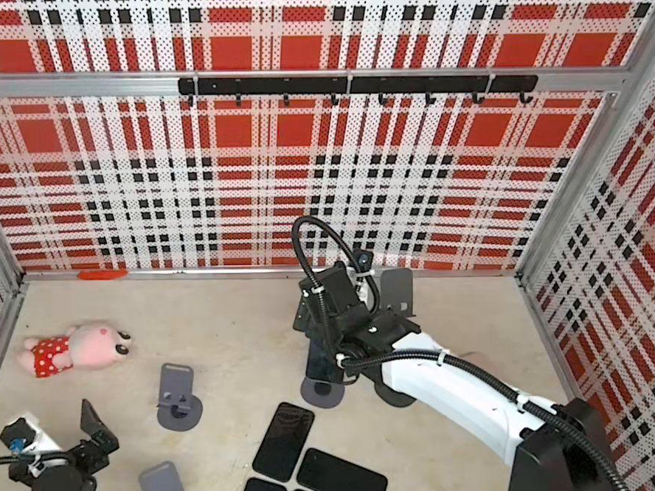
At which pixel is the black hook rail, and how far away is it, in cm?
(380, 85), 90.0 cm
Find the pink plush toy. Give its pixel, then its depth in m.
(89, 345), 1.016 m
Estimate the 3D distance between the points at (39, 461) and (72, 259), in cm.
69.0
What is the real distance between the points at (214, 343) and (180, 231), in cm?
27.7
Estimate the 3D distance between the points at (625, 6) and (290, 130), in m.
0.551
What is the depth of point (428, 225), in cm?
120.4
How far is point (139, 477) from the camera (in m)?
0.816
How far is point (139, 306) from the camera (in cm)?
119.5
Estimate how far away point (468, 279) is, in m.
1.244
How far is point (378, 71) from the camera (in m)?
0.924
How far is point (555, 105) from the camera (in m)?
0.963
